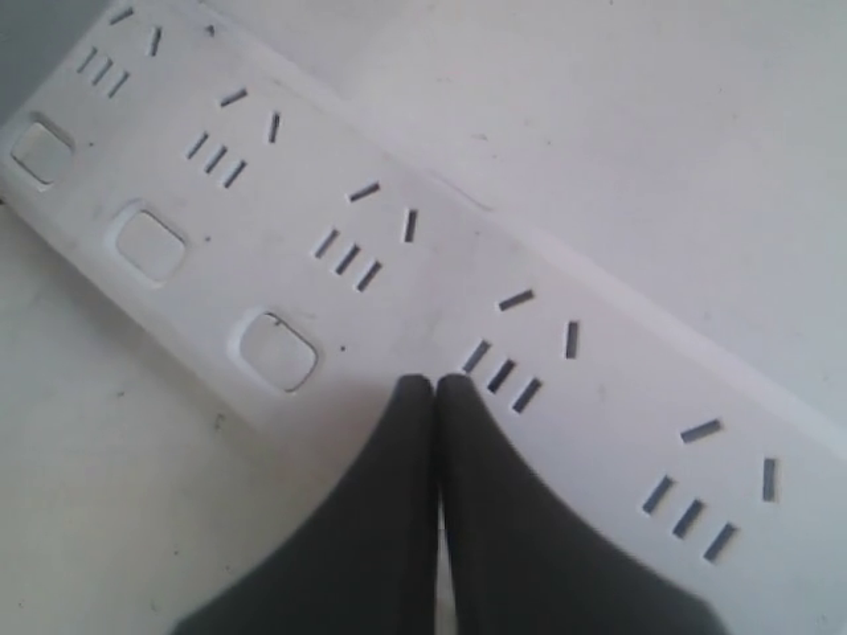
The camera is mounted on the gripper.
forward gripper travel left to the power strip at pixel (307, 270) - 4 centimetres
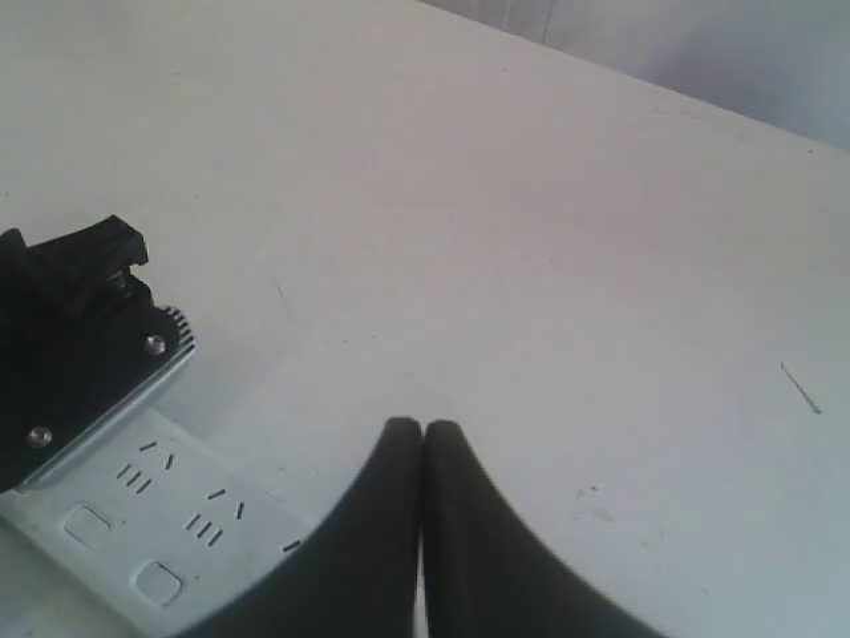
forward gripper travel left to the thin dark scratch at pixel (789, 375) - 21 centimetres
